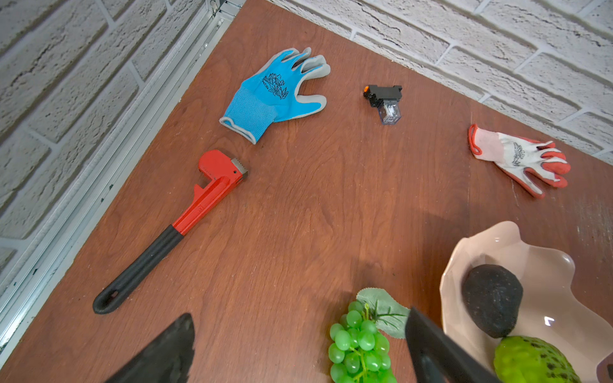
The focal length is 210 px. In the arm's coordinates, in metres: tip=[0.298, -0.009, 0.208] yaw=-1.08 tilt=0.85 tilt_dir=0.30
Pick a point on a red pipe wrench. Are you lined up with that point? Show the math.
Red pipe wrench: at (185, 222)
Where the gripper would land if lowered straight down: (270, 294)
Gap right in the picture ≈ -0.112 m
Gap up in the picture ≈ 0.081 m
Picture right, in the arm's axes = (cos(yaw), sin(yaw)) = (cos(-1.08), sin(-1.08)) = (0.471, -0.882)
Picture up, in the arm's axes = (-sin(yaw), cos(yaw)) = (0.882, 0.471)
Move = gap right × picture right + gap up × picture up = -0.112 × (0.471, -0.882) + 0.081 × (0.882, 0.471) = (0.019, 0.137) m
New position = tip + move = (0.298, -0.009) + (0.019, 0.137) = (0.317, 0.128) m
Length of the move = √(0.019² + 0.137²) = 0.138 m
Lined up (within 0.02 m)? 0.138 ≥ 0.02, so no
